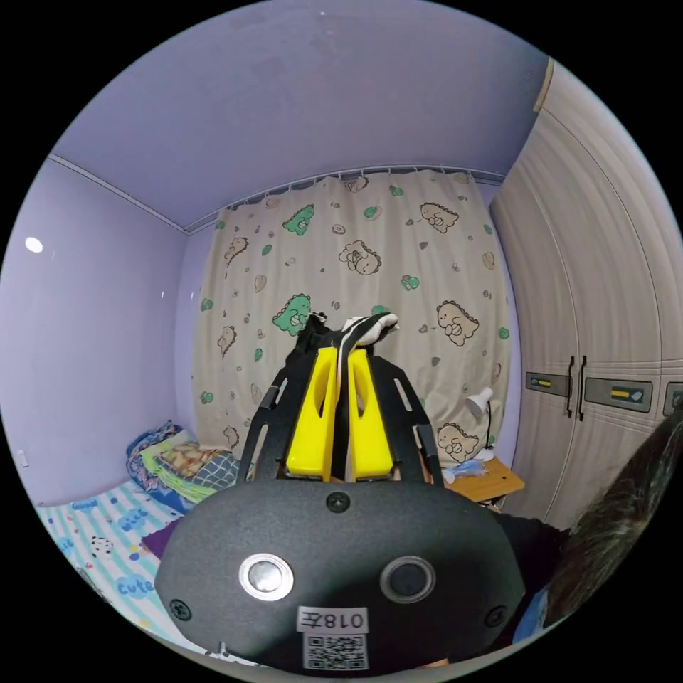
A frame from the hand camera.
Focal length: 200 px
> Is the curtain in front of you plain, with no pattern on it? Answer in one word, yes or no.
No
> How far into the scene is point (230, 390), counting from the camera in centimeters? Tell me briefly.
Estimated at 143 cm.
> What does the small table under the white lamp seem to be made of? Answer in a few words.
Light brown wood
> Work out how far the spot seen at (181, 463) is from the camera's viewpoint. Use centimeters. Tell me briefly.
About 113 cm.
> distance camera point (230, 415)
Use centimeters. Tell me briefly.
Looks like 142 cm.
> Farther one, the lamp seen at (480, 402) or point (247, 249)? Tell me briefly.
That would be point (247, 249).
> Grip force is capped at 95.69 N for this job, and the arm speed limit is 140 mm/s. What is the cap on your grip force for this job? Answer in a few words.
95.69 N
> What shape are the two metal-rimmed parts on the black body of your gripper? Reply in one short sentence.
They are round.
